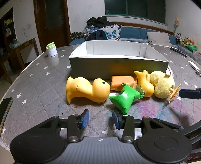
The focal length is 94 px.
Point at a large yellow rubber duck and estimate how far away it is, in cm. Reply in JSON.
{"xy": [86, 89], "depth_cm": 17.8}
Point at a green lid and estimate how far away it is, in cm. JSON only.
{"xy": [50, 45], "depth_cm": 44.5}
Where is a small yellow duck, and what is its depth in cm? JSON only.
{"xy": [145, 83], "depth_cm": 19.8}
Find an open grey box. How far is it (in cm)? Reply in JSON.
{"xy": [118, 65], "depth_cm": 23.1}
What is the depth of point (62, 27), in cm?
178.9
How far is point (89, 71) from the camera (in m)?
0.251
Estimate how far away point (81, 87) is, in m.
0.175
